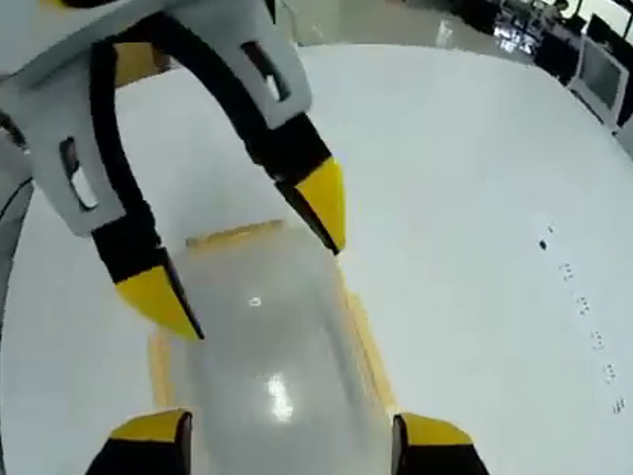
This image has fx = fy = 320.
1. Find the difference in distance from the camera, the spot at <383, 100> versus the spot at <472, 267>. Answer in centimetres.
14.9 centimeters
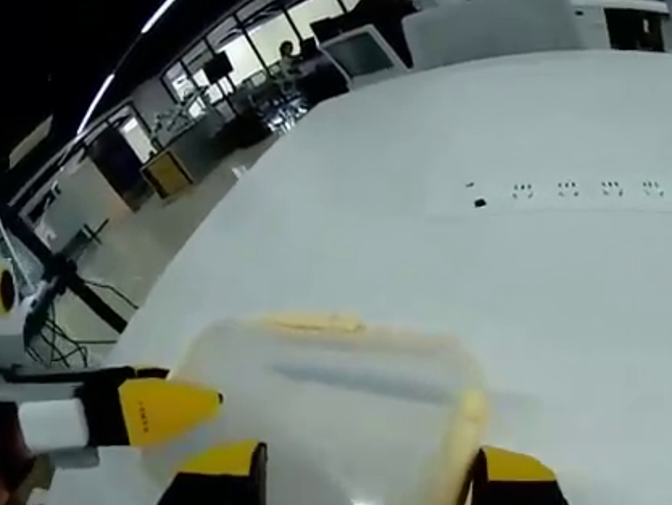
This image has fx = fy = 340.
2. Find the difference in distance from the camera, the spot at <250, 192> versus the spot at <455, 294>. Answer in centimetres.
36.8 centimeters
